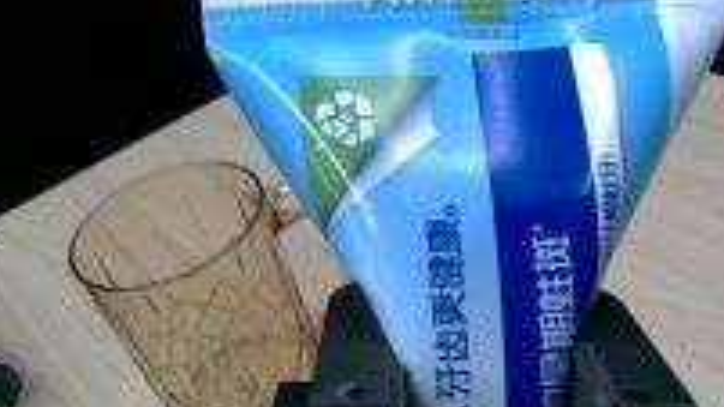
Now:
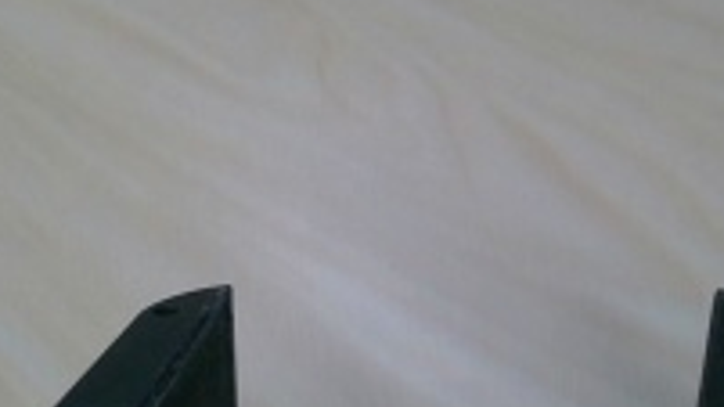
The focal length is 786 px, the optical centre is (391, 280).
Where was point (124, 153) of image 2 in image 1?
out of view
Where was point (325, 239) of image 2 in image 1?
out of view
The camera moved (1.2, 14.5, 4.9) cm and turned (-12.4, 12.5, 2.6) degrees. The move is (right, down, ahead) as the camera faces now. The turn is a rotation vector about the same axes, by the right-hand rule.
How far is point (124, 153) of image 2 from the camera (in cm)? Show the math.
In image 1: out of view, so can't triangulate
Depth ~ 19.7 cm
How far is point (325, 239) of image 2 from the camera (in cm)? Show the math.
In image 1: out of view, so can't triangulate
Depth ~ 17.6 cm
